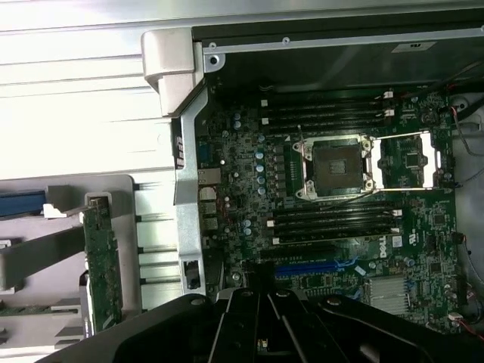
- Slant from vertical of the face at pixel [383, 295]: 88 degrees
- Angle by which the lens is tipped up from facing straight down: 1 degree
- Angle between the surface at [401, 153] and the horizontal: 1 degree
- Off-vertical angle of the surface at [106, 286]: 2 degrees
